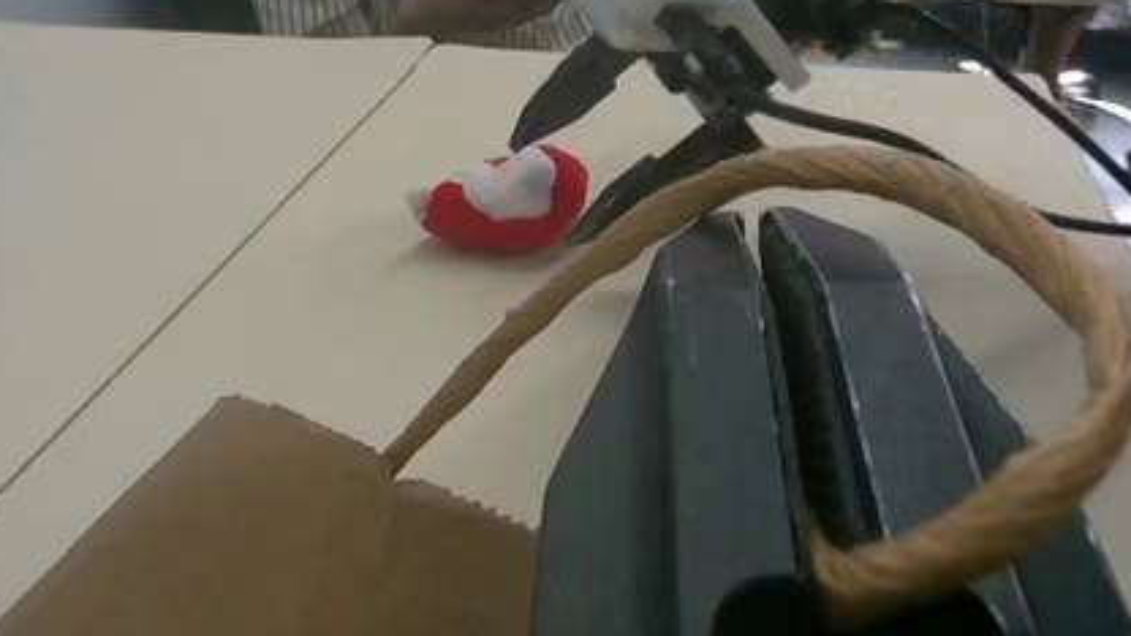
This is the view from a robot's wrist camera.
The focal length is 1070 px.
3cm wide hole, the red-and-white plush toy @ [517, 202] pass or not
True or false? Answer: False.
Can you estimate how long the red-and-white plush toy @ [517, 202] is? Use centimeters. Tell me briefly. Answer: In the real world, the longest dimension of the red-and-white plush toy @ [517, 202] is about 7.8cm.
